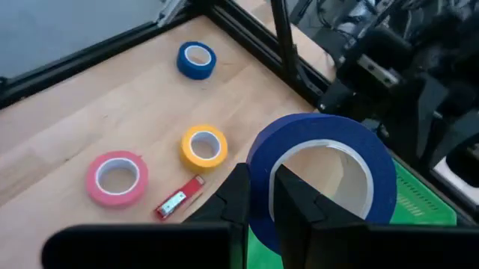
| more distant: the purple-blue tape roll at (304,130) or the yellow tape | The yellow tape |
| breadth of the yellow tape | 6 centimetres |
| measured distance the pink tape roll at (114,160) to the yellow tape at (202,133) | 11 centimetres |
